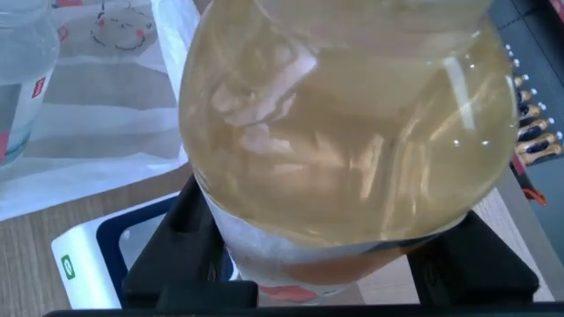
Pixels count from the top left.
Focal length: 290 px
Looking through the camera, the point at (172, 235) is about 8 cm away.
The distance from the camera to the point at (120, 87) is 32 cm.
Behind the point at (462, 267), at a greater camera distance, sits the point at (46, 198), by 15 cm.
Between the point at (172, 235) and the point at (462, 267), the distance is 7 cm.
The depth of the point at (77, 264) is 21 cm.
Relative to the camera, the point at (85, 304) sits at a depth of 21 cm.
